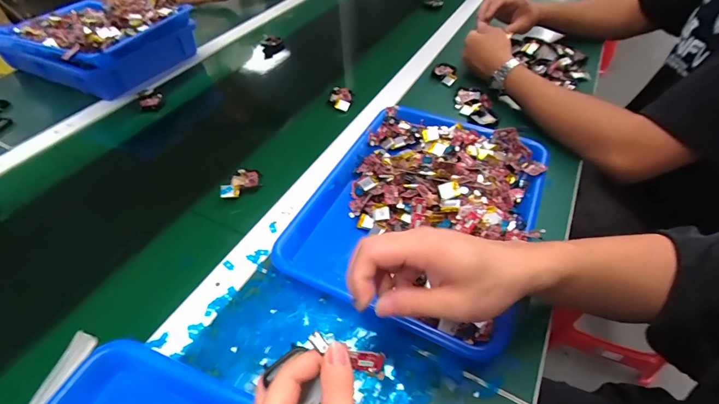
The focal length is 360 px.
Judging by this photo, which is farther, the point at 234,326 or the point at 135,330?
the point at 135,330

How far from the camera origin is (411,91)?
0.66 meters

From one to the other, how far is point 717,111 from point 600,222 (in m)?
0.38

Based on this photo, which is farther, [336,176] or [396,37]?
[396,37]

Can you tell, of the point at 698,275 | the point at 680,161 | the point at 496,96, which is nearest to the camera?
the point at 698,275

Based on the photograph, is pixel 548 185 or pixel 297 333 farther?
pixel 548 185

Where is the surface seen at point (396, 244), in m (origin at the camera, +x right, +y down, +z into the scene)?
(0.026, 0.030, 0.254)

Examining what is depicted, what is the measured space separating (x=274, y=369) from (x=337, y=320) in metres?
0.12

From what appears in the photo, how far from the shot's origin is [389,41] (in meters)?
1.15

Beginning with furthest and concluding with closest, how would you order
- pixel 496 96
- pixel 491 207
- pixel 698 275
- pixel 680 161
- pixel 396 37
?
pixel 396 37 > pixel 496 96 > pixel 680 161 > pixel 491 207 > pixel 698 275

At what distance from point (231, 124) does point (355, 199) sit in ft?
3.48

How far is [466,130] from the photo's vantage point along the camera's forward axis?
51.9 centimetres

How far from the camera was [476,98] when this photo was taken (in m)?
0.60

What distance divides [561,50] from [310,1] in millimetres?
838

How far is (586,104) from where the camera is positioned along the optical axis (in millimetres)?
484

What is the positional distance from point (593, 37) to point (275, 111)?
1.06 metres

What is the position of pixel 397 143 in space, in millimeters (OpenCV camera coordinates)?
(55, -85, 523)

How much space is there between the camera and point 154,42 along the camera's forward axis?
652 millimetres

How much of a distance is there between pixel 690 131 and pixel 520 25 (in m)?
0.41

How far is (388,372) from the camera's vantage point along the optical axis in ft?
1.08

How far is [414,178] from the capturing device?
16.94 inches

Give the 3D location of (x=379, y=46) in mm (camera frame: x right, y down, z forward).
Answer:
(68, -515, 1193)

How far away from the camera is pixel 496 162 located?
0.48 meters
